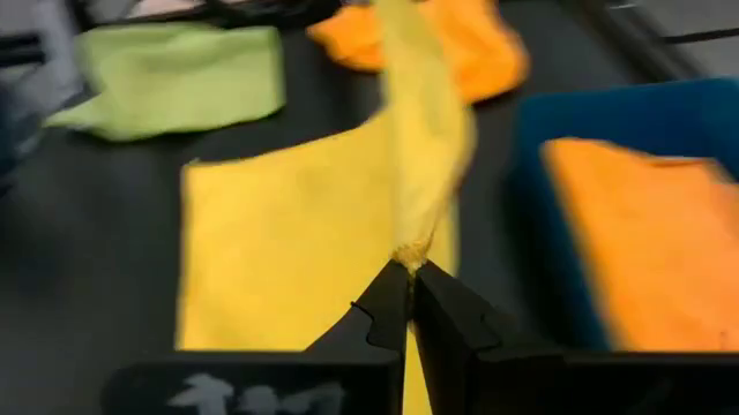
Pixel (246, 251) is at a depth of 32.9cm.
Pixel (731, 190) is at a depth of 29.2cm.
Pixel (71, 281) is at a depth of 33.1cm.
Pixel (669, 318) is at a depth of 21.9cm.
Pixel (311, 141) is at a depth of 40.9cm.
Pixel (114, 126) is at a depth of 43.3cm.
